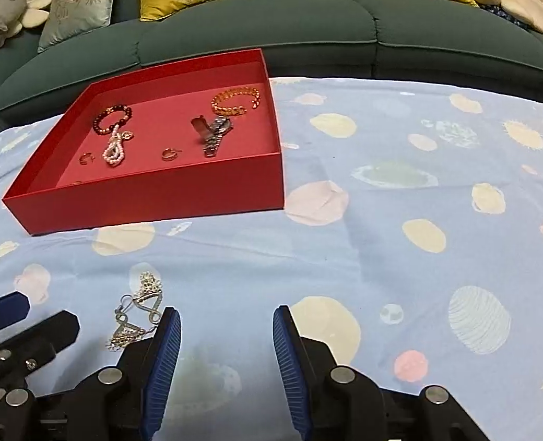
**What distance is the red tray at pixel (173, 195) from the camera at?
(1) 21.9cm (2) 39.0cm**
1

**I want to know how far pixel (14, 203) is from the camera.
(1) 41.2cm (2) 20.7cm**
2

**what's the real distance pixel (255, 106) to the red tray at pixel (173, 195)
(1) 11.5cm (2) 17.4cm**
2

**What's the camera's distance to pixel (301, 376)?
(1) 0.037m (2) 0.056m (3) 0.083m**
3

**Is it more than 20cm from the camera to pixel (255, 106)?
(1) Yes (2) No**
1

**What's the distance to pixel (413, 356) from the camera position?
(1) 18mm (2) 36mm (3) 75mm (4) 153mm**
4

